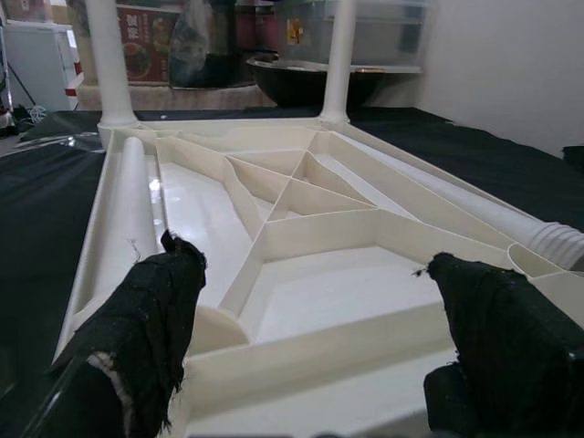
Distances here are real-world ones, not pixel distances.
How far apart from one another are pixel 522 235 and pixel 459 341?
9.24 inches

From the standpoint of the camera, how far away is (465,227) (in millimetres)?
321

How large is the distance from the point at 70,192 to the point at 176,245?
0.362 metres

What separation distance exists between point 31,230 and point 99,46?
0.280 meters

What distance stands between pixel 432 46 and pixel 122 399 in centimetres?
96.3

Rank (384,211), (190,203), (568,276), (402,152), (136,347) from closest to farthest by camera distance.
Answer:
(136,347), (568,276), (384,211), (190,203), (402,152)

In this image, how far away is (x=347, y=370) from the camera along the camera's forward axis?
185 mm

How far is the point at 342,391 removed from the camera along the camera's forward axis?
17.4 centimetres

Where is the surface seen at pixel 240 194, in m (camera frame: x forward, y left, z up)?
(0.367, 0.053, 0.022)

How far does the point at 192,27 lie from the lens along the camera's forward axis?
1.006 m

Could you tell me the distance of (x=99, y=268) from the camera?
222mm

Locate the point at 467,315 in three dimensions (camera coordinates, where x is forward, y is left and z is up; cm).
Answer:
(8.6, -4.0, -2.3)

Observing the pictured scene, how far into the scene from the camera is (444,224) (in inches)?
13.44

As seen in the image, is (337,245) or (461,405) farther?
(337,245)

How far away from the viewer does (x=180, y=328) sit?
3.27 inches

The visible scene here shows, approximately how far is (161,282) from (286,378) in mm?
119

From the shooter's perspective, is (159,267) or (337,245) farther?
(337,245)

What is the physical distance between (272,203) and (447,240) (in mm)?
176

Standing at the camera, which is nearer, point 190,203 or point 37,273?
point 37,273

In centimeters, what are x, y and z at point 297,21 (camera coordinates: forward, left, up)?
(85.1, -0.6, 45.2)

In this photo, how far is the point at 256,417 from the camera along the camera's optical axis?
15.9 cm

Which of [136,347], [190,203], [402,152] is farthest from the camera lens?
[402,152]

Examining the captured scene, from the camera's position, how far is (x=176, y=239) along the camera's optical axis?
95 mm
